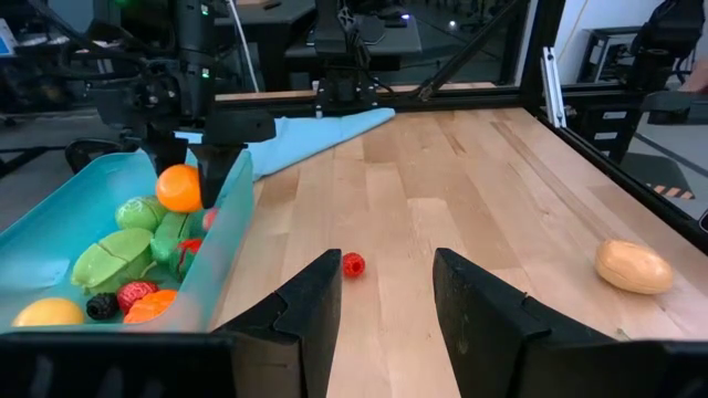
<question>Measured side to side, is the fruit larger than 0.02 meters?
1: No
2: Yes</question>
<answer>2</answer>
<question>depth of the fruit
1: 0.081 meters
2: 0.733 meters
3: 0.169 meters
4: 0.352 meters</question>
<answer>4</answer>
